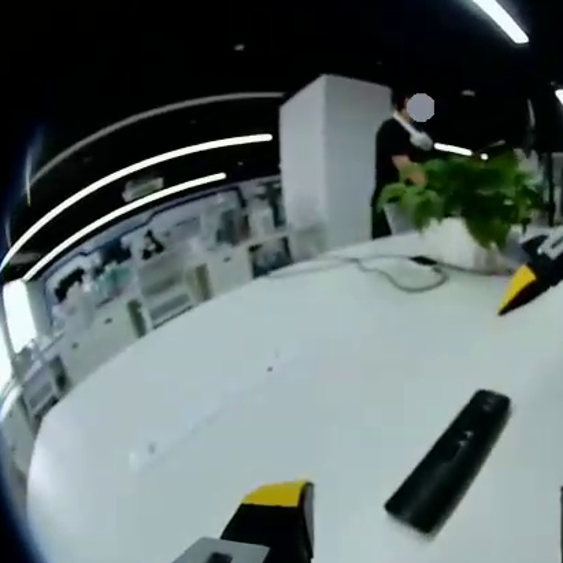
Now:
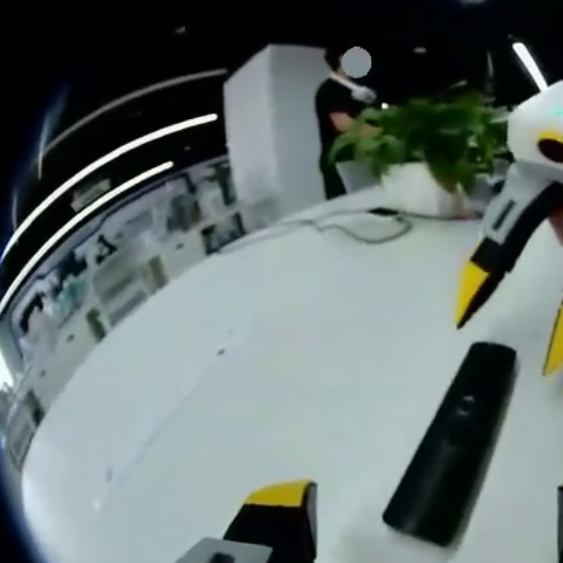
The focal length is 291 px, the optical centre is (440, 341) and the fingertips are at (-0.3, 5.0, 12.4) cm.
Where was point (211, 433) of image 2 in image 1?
[249, 434]
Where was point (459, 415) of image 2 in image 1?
[457, 444]
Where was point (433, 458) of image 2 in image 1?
[430, 471]
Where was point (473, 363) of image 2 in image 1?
[476, 405]
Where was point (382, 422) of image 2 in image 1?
[397, 442]
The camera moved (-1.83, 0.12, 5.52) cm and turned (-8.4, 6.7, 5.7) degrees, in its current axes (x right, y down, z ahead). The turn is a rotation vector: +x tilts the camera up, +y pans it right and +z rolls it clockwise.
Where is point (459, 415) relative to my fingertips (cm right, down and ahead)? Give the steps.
In image 1: (457, 444)
Lens distortion: small
Corrected for the turn = (457, 444) rotated by (8.4, -6.7, -5.7) degrees = (431, 398)
Disparity in x = 431 - 459 = -28 px
Pixels from centre = 431 - 440 = -9 px
Depth = (focal length * move right - pixels from centre * move ahead) / disparity = (291 * (-1.83) - (-9) * 5.52) / (-28) = (-532.53 - (-49.68)) / (-28) = -482.85 / (-28) = 17.2 cm
Right of the camera = (x - centre x) * depth / focal length = (459 - 440) * 17.2 / 291 = 1.1 cm
Down from the camera = (y - centre y) * depth / focal length = (415 - 341) * 17.2 / 291 = 4.4 cm
From the fingertips = (right, down, depth) - fingertips = (1.1, 4.4, 17.2) - (-0.3, 5.0, 12.4) = (1.4, -0.6, 4.8) cm
Between the fingers? no
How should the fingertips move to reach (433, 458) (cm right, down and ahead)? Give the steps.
In image 1: (430, 471)
Lens distortion: too large to triangulate
Estimated depth ≈ 15.3 cm
Right of the camera ≈ -0.4 cm
Down from the camera ≈ 6.6 cm
From the fingertips = (right, down, depth) - fingertips = (-0.4, 6.6, 15.3) - (-0.3, 5.0, 12.4) = (-0.1, 1.6, 2.9) cm
Between the fingers? no
